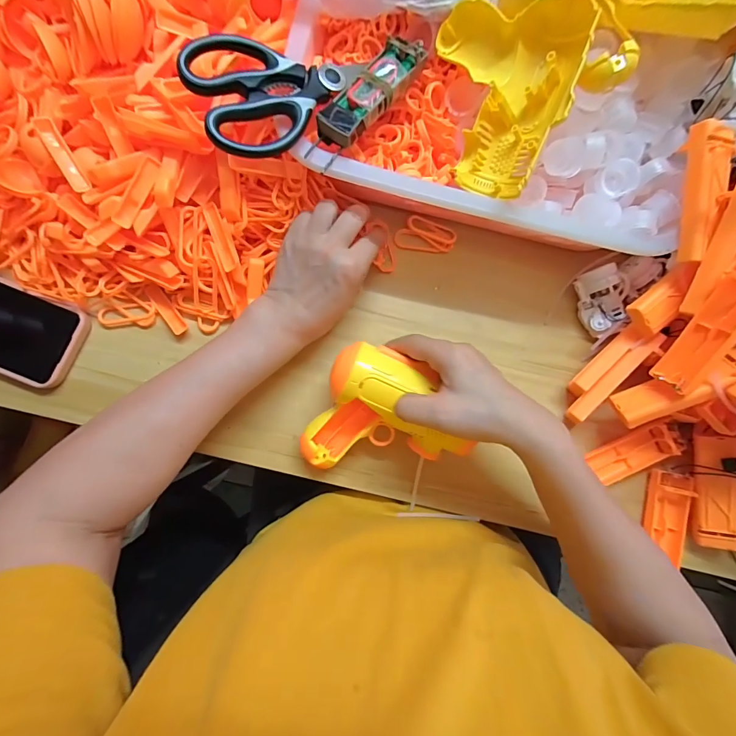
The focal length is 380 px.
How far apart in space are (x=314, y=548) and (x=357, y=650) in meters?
0.08

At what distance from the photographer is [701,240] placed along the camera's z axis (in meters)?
0.30

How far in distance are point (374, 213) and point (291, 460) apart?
25.9 centimetres

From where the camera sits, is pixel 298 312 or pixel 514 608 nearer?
pixel 514 608

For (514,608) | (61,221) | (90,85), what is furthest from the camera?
(61,221)

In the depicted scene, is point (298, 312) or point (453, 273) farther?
point (453, 273)

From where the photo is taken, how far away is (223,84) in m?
0.28

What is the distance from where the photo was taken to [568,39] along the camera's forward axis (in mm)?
275

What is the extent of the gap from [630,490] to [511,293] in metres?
0.23

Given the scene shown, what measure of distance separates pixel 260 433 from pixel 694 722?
1.130 feet

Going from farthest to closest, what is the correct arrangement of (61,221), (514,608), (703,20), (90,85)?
(61,221), (90,85), (703,20), (514,608)

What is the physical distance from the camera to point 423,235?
390mm

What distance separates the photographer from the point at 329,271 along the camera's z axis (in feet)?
1.02

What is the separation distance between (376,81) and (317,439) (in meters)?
0.30

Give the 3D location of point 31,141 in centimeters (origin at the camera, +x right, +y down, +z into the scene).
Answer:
(-27.8, -18.8, 31.7)

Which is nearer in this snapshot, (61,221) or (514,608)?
(514,608)

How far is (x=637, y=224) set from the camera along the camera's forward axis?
0.31 metres

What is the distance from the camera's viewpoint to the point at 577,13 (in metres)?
0.27

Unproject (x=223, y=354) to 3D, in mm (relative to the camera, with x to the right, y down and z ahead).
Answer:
(-116, -11, 305)

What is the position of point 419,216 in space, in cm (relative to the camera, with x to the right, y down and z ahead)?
(5.3, -15.7, 39.0)

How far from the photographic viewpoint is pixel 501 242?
1.285 ft

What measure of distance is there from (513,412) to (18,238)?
0.47 m

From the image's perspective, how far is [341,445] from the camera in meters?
0.35
